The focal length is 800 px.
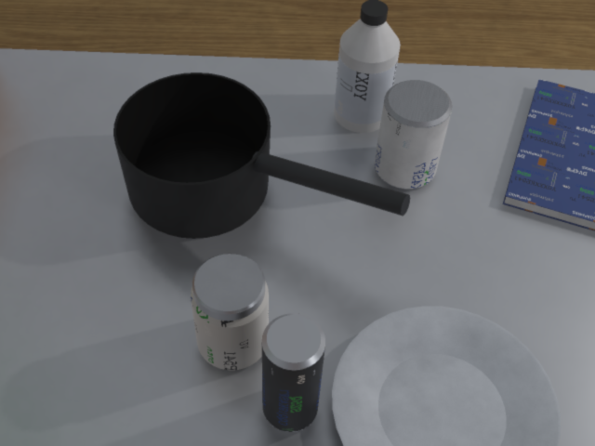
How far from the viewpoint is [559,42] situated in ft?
7.054

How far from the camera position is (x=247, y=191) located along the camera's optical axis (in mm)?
860

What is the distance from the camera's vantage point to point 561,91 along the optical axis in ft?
3.364

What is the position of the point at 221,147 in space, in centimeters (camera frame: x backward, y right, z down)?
(-96.4, -9.2, -9.2)

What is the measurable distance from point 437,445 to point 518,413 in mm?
85

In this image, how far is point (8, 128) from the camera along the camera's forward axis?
979 mm

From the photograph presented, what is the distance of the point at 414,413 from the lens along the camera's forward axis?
76.1 cm

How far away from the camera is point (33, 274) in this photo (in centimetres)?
84.8

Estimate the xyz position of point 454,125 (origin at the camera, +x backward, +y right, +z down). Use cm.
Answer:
(-100.4, 19.6, -12.2)

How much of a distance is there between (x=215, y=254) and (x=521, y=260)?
1.100 ft

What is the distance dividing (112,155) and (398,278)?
1.224ft

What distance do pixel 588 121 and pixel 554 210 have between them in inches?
6.25

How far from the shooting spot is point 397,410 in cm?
76.2

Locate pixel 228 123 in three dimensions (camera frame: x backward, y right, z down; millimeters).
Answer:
(-959, -84, -121)

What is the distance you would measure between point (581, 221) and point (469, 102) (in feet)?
0.724

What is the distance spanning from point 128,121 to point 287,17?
1378 mm

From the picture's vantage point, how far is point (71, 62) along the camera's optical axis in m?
1.056

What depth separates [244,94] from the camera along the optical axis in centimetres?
90.7

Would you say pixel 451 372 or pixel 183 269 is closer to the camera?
pixel 451 372
